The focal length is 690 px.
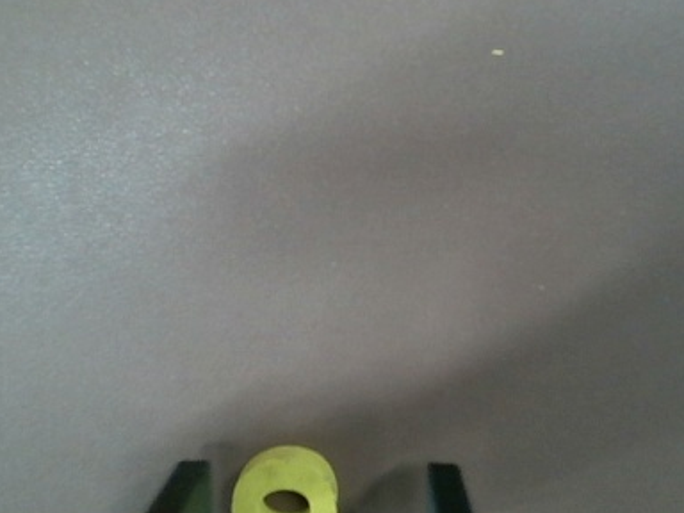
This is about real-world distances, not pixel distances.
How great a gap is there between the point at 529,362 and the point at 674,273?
0.130 ft

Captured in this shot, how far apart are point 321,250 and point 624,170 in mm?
72

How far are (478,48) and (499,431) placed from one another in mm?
90

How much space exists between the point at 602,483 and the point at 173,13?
149 mm

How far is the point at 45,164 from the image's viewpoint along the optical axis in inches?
6.23

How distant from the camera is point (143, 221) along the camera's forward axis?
16.0 cm

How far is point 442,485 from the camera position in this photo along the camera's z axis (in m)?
0.143

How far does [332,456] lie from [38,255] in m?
0.083

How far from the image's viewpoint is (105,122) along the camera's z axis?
157 mm

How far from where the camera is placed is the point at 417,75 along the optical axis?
0.504 feet

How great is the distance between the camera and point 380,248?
0.159 metres

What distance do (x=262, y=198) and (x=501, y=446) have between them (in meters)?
0.082

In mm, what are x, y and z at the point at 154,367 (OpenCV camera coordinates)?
(-44, 26, 164)

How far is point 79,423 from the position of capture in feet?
0.546

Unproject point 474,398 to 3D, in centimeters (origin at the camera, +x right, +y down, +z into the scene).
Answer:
(3.2, 3.4, 16.4)

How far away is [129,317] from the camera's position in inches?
6.41

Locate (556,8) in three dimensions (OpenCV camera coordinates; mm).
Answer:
(48, -55, 151)

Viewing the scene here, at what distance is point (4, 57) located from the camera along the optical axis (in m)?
0.155
